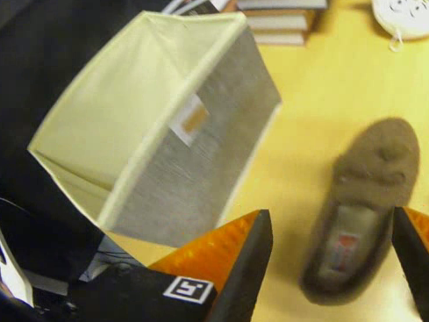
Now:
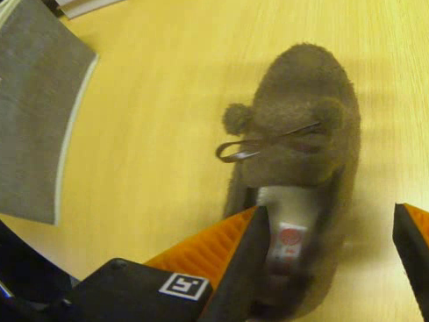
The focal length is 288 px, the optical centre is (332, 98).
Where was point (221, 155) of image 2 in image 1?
hidden
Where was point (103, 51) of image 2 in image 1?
[285, 95]
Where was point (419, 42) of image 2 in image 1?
out of view
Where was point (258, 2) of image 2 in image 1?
out of view
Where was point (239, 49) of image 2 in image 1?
out of view
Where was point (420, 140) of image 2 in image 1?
out of view
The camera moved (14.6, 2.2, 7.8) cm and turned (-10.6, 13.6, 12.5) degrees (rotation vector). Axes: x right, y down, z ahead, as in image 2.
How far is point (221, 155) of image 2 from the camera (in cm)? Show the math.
In image 1: hidden, so can't triangulate
Depth by eye ~ 24.1 cm
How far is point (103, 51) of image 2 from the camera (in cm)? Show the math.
In image 1: (285, 95)
Lens distortion: too large to triangulate
Depth by eye ~ 31.2 cm
